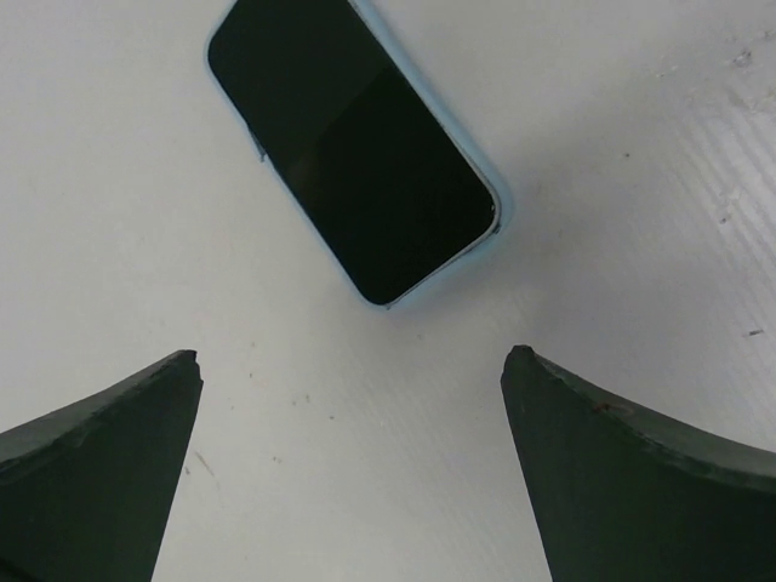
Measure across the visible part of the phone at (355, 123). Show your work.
True size ≈ 7.6 cm
Opposite edges: (280, 178), (420, 77)
Size in pixels = sqrt((420 - 280)^2 + (178 - 77)^2) = 173 px
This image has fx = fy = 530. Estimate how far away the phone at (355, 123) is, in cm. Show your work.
Depth = focal length * true size / size in pixels = 530 * 7.6 / 173 = 23.3 cm
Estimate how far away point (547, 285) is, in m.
0.200
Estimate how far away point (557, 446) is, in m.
0.110
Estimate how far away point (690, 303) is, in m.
0.178
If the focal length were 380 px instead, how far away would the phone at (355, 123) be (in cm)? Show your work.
Depth = focal length * true size / size in pixels = 380 * 7.6 / 173 = 16.7 cm
